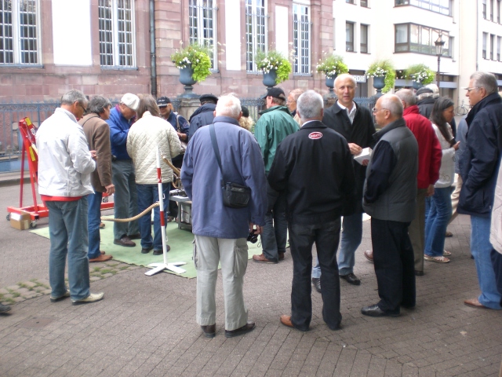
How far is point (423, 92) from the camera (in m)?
6.348
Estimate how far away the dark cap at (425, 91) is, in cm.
640.6
